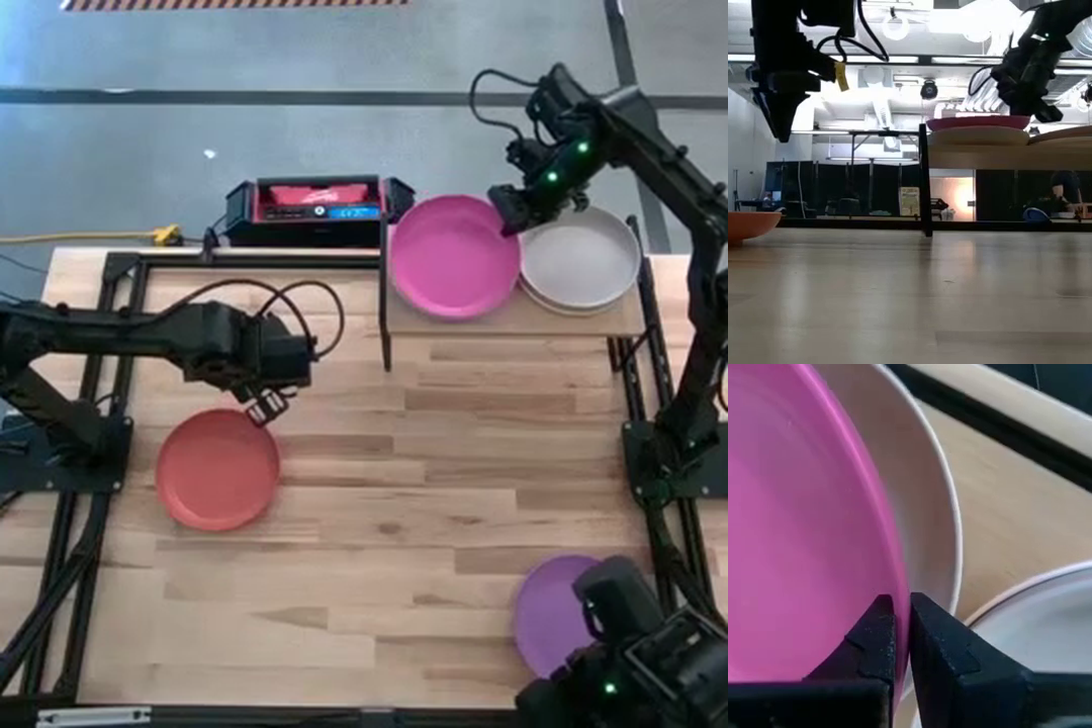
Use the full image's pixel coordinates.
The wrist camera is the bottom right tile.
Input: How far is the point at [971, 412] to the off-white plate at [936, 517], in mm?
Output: 152 mm
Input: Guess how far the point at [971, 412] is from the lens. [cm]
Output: 28.1 cm
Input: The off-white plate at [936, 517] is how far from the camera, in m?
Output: 0.166 m
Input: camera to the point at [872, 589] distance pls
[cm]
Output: 11.2 cm
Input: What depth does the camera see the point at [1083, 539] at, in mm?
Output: 147 mm
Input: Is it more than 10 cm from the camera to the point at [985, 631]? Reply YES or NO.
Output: YES
